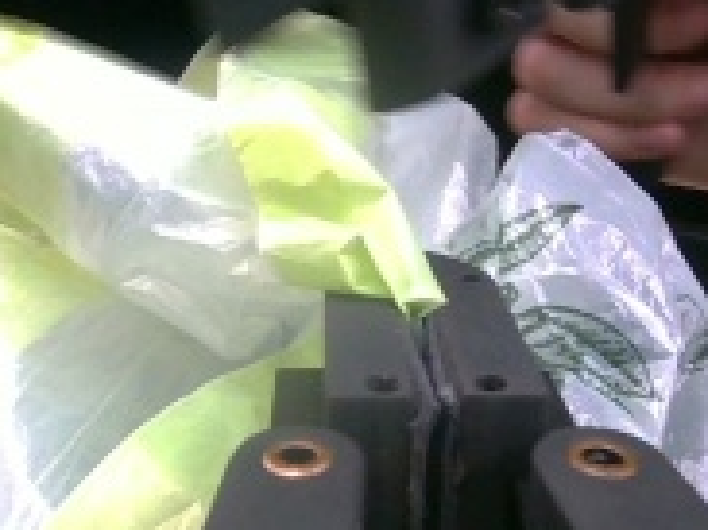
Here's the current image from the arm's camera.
the point at x=141, y=206 camera range - 14.7 cm.
estimated 3D distance, the point at x=408, y=319 to the point at x=706, y=56 - 17.7 cm.
the point at x=663, y=524 distance from lens - 6.5 cm.
the point at x=706, y=56 camera depth - 24.0 cm.
